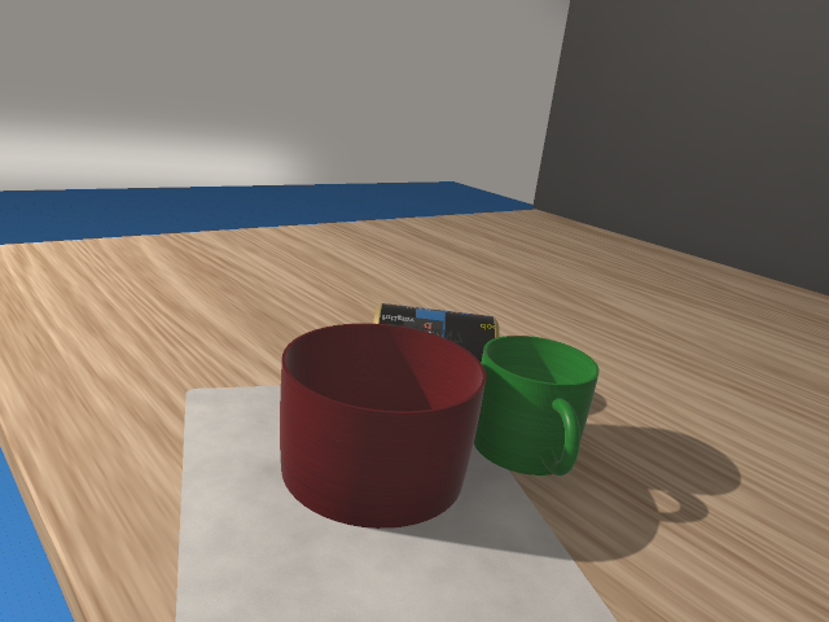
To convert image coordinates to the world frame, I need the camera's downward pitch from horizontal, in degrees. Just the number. 20
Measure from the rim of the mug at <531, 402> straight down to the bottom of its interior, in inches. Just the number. 3
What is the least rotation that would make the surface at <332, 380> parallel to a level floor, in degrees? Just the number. 88
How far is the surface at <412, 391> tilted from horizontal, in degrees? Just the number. 87
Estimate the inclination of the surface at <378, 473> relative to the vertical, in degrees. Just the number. 2
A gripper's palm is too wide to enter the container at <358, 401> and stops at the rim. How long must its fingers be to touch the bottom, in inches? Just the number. 3
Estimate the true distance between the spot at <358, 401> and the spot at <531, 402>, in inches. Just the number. 6
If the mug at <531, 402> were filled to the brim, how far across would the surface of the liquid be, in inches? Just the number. 3
